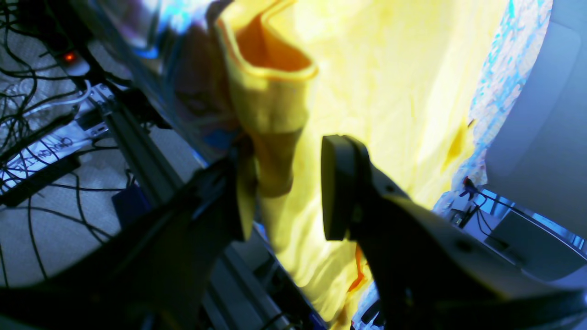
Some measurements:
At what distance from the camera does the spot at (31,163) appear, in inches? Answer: 25.6 in.
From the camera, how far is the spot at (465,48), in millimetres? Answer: 299 mm.
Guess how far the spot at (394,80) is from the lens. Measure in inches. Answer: 8.6 in.
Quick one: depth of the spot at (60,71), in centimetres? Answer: 64.1 cm.
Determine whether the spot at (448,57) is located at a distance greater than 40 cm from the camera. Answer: No.
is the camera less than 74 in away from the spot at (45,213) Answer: Yes.
